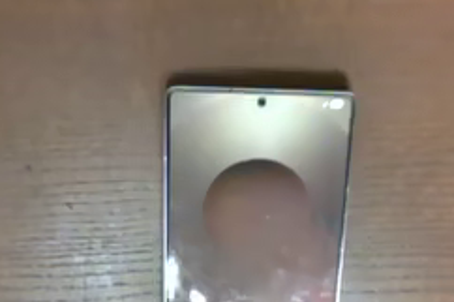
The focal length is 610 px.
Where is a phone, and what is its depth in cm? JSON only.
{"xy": [257, 141], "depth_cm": 24.7}
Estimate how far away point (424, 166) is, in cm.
26.8
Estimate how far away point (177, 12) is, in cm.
23.5
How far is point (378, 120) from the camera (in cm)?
25.9
